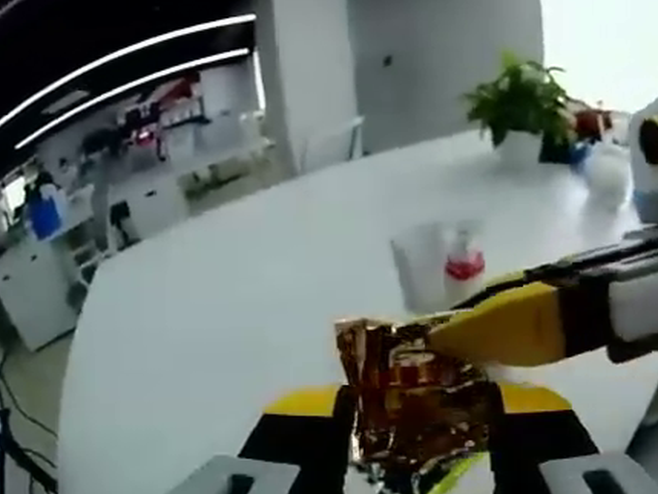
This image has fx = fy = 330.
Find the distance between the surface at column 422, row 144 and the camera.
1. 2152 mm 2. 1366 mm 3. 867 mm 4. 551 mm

2.

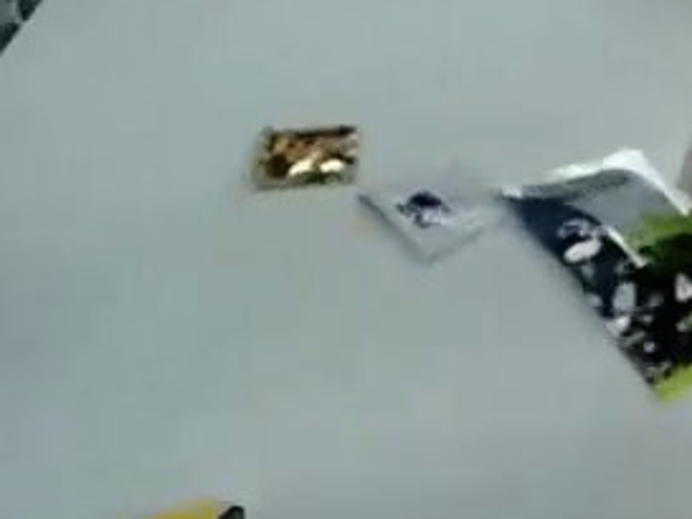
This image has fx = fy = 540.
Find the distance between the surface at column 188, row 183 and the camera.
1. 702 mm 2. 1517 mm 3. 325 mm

3.

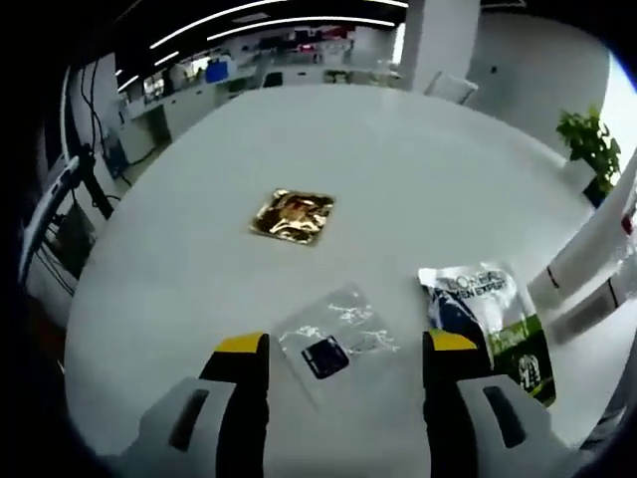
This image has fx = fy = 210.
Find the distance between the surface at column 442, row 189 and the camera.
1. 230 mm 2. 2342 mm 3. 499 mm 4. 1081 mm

1.

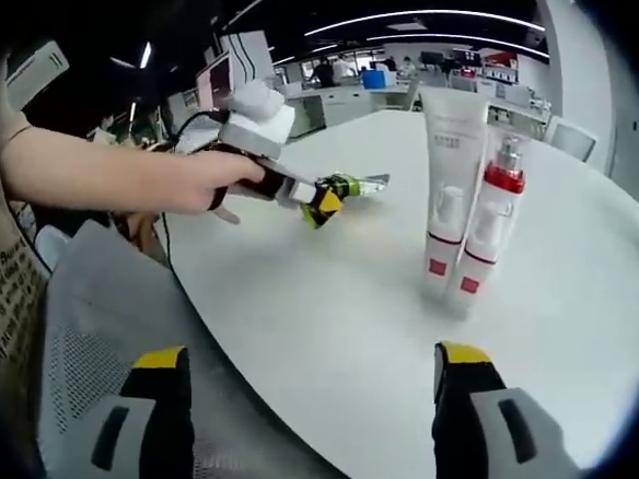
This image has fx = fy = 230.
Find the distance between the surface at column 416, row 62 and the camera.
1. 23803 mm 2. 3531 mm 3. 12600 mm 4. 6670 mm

2.

